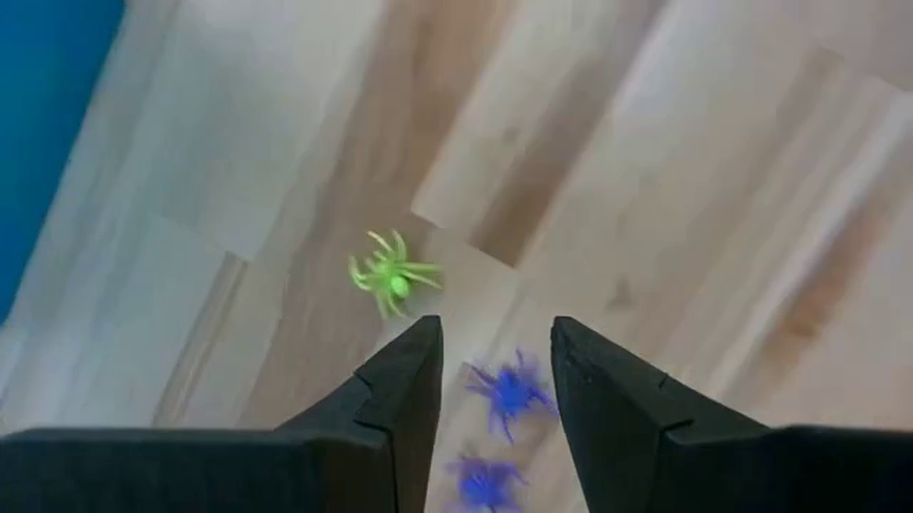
<question>Assuming the fingertips can cover 0.04 m in a straight line, is the green spider @ (394, 271) too far for them to reach? True or false?</question>
<answer>true</answer>
<question>gripper right or left of the small purple plastic spider @ (515, 391)?</question>
<answer>left</answer>
<question>If the gripper travels 0.02 m the way it's pointing, do its fingertips pass the point level with the small purple plastic spider @ (515, 391)? True or false?</question>
<answer>false</answer>
